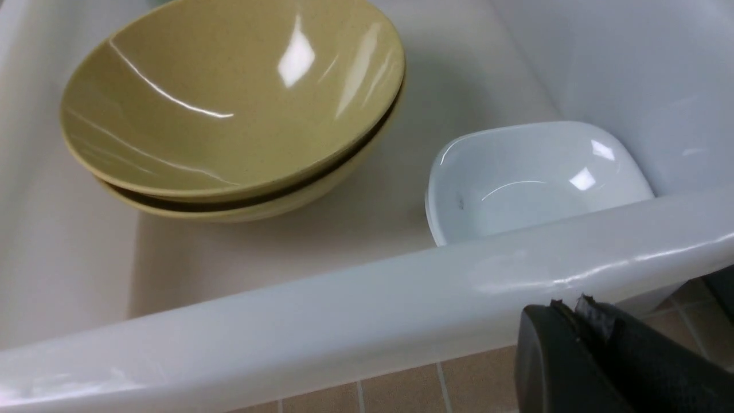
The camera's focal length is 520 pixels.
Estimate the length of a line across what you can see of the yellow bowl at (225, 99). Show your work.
Real size ≈ 21.2 cm
Edges: (62, 100), (393, 100)
Size in the image = 393 − 62 = 331 px
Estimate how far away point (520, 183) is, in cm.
34.8
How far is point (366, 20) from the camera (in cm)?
38.0
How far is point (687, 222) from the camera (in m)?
0.185
